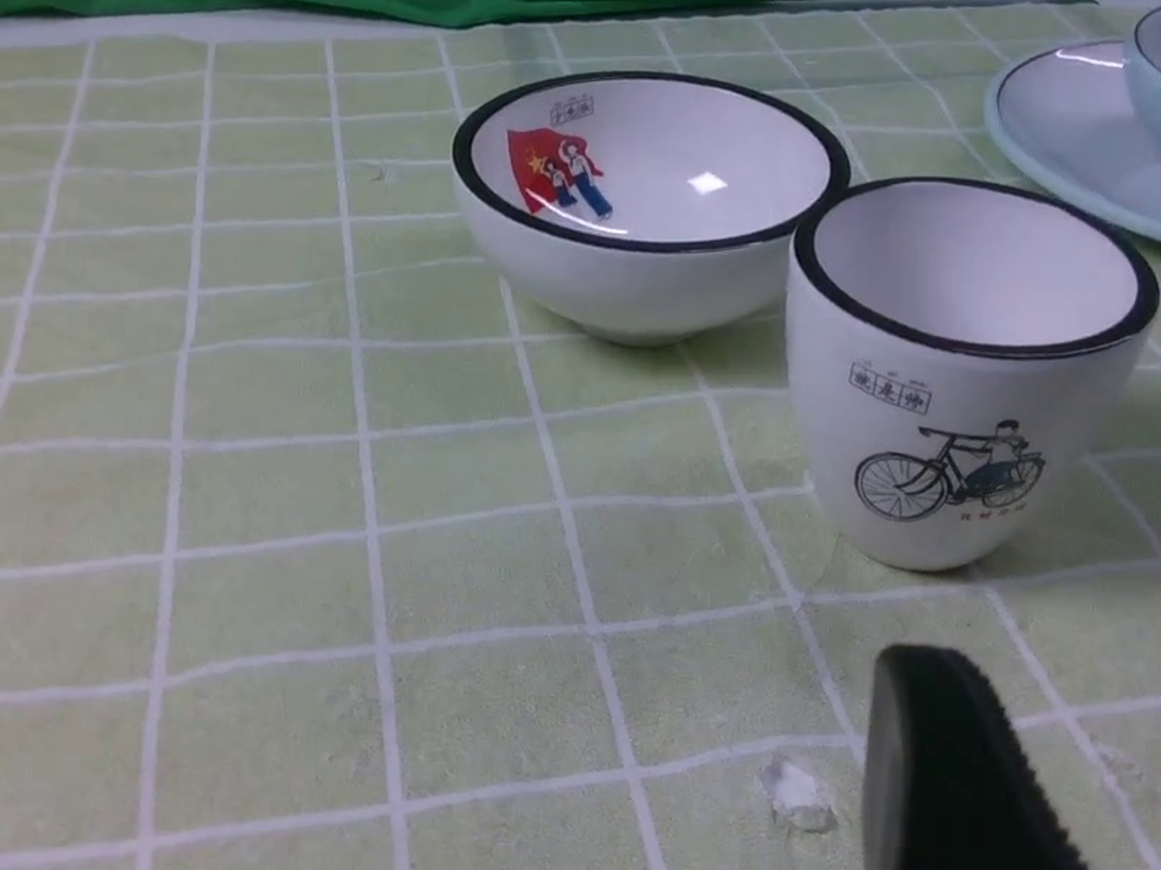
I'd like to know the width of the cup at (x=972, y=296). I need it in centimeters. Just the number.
6.9
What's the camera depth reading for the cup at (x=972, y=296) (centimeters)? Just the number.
32.2
